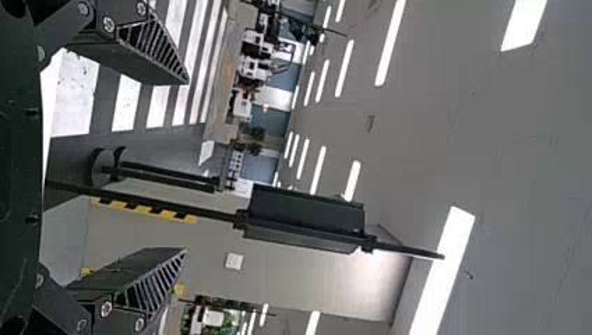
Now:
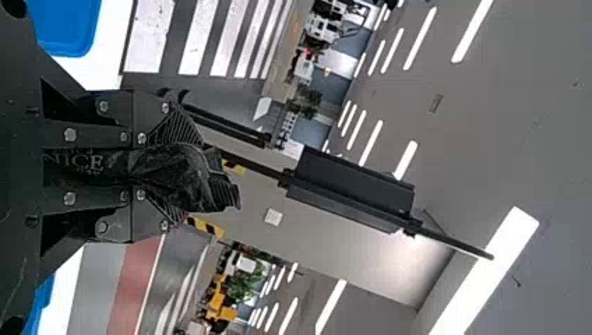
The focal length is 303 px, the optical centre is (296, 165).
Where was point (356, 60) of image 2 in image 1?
[291, 93]
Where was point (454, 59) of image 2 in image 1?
[377, 83]
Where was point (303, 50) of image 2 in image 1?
[239, 90]
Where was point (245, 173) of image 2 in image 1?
[196, 222]
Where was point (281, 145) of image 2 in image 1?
[231, 186]
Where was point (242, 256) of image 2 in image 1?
[207, 309]
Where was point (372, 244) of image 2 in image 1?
[336, 269]
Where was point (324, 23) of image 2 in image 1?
[255, 62]
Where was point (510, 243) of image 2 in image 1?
[455, 240]
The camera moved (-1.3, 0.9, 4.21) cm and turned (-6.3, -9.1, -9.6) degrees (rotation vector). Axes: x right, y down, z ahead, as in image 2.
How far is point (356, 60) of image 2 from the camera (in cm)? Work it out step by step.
In image 1: (291, 93)
Lens distortion: small
Without the rotation = (291, 93) rotated by (6.3, 9.1, 9.6) degrees = (356, 60)
Shift in x = 356 − 356 = 0 px, too small to triangulate
Estimated depth ≈ 1123.7 cm
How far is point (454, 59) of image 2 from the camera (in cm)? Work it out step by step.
In image 1: (377, 83)
Lens distortion: small
Without the rotation = (377, 83) rotated by (6.3, 9.1, 9.6) degrees = (452, 60)
Shift in x = 452 − 454 = -2 px, too small to triangulate
Estimated depth ≈ 385.5 cm
